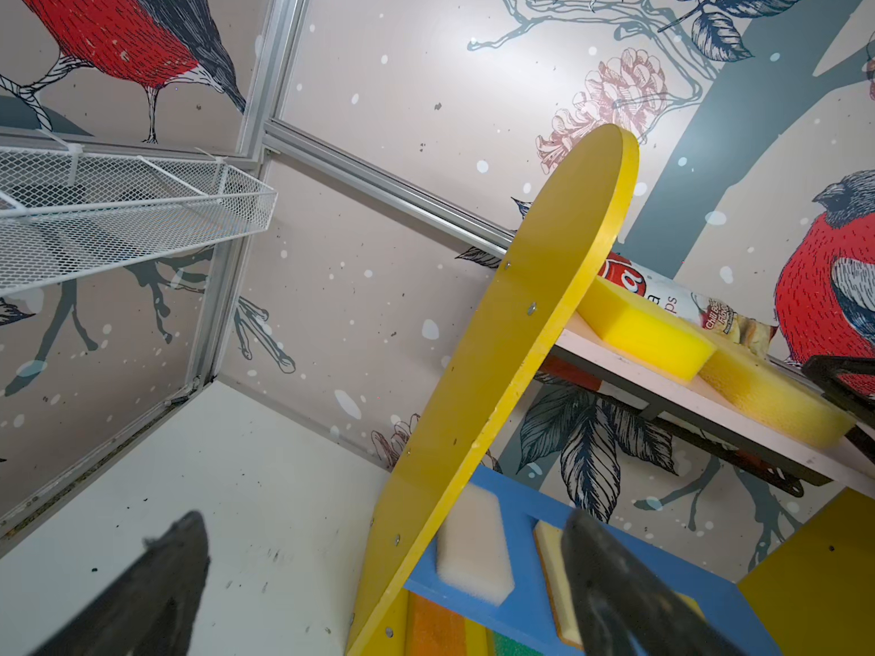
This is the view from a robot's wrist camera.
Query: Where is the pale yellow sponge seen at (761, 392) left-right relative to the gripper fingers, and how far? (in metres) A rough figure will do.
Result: right 0.28 m
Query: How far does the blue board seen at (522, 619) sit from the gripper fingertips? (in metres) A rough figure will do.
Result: about 0.39 m
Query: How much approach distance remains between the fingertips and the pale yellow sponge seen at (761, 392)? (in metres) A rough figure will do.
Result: about 0.16 m
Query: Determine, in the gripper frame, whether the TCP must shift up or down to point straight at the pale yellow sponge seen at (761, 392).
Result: down
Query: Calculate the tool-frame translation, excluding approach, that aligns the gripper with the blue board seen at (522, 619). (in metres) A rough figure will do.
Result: right 0.14 m and down 0.33 m
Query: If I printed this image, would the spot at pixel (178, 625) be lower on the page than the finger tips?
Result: yes
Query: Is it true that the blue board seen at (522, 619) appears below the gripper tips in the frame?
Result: yes
